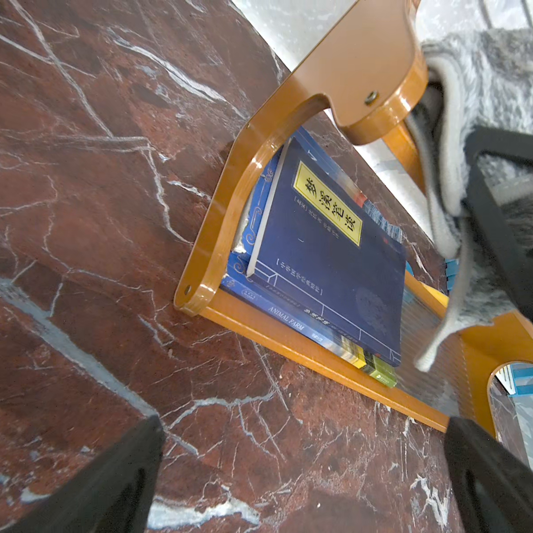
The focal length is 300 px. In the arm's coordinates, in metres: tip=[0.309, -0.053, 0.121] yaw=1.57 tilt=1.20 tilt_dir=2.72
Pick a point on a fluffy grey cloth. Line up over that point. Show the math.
Fluffy grey cloth: at (502, 73)
Spot straight below the gripper: (156, 446)
Offset right in the image ≈ 0.036 m
Offset up in the image ≈ 0.130 m
Image right, in the arm's axes = (cos(yaw), sin(yaw)) = (cos(1.57), sin(1.57)) = (0.001, 1.000)
Image up, in the arm's axes = (-sin(yaw), cos(yaw)) = (-1.000, 0.001)
Move = offset right × image right + offset up × image up = 0.036 × (0.001, 1.000) + 0.130 × (-1.000, 0.001) = (-0.130, 0.036) m
New position = tip + move = (0.309, -0.053) + (-0.130, 0.036) = (0.179, -0.017) m
Length of the move = √((-0.130)² + 0.036²) = 0.135 m
Lined up to begin with (within 0.02 m)? 0.135 ≥ 0.02, so no
